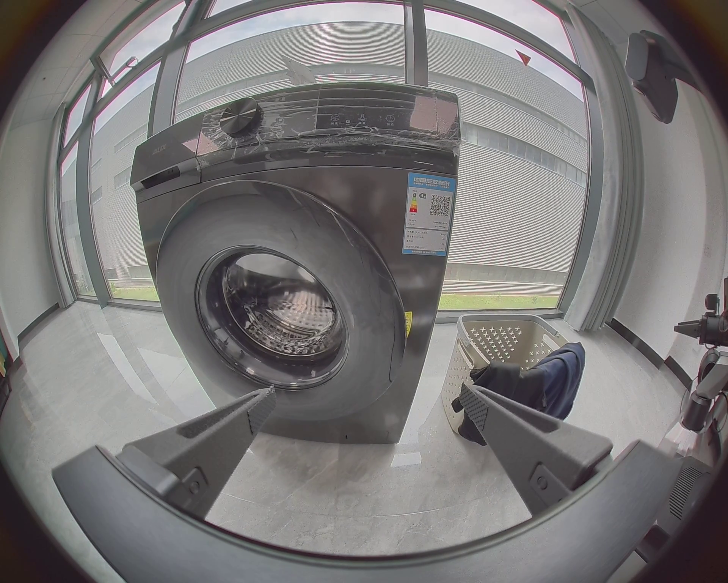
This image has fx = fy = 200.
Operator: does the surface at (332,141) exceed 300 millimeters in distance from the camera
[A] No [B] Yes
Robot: [A] No
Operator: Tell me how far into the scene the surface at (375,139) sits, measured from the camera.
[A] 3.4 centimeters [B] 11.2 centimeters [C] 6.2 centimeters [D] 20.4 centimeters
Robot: [D] 20.4 centimeters
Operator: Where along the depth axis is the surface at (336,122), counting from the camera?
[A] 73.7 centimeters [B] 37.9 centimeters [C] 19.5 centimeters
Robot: [C] 19.5 centimeters
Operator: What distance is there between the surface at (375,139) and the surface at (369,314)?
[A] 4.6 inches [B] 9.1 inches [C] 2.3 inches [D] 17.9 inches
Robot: [B] 9.1 inches
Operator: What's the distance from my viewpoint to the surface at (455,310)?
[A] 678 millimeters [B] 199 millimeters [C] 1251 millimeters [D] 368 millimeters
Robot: [C] 1251 millimeters
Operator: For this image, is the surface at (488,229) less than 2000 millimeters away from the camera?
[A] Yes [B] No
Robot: [A] Yes
